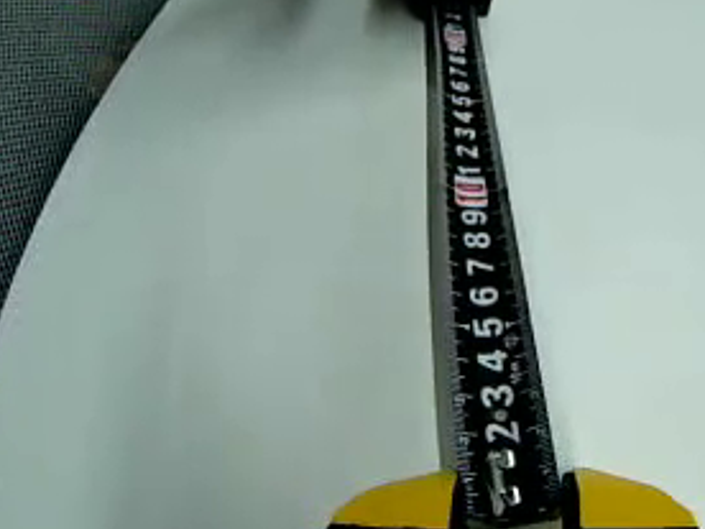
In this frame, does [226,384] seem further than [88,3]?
No

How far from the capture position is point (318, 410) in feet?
0.482

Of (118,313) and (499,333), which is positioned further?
(118,313)

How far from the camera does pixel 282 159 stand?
20.5 cm

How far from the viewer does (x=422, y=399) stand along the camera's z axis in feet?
0.468

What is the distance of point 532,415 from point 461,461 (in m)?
0.020

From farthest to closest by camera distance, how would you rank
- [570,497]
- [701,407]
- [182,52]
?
[182,52], [701,407], [570,497]

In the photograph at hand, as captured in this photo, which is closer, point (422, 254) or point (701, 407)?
point (701, 407)

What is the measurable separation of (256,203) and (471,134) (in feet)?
0.266

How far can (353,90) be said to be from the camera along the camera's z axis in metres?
0.223

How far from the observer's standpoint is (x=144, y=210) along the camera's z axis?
0.205 m

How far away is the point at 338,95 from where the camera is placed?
223 mm

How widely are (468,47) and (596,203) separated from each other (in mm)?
94

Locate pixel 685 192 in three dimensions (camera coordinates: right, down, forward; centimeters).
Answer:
(11.5, -2.4, 16.1)

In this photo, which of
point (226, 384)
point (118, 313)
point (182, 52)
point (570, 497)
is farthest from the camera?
point (182, 52)

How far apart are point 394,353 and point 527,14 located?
0.188 m

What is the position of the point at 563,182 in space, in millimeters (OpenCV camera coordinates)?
(72, -28, 174)

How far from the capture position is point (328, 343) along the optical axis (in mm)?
158

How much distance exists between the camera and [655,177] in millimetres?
167

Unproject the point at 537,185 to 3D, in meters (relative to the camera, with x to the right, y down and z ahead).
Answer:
(0.063, -0.027, 0.176)

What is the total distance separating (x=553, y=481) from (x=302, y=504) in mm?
64

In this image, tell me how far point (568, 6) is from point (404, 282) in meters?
0.181

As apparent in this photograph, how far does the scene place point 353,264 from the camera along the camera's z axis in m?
0.172
